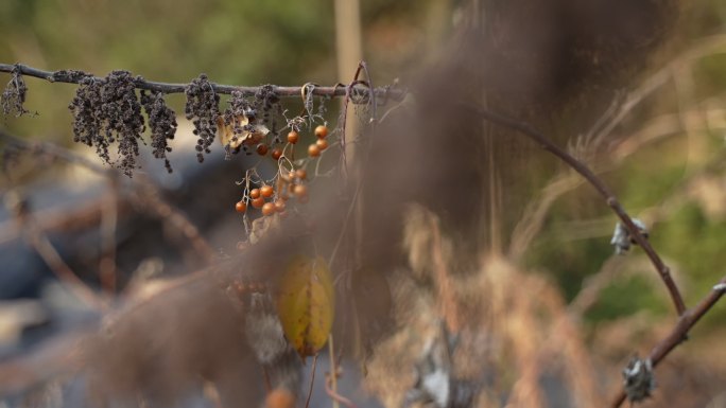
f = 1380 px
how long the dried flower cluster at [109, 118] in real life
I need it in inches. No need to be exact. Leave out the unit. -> 2
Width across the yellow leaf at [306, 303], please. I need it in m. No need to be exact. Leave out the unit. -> 0.03
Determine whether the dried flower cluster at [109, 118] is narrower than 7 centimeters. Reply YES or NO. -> YES.
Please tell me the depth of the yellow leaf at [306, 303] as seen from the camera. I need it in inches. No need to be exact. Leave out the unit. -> 31
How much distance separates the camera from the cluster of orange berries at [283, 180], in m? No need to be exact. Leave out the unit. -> 0.79
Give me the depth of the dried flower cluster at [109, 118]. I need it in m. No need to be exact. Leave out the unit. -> 0.76
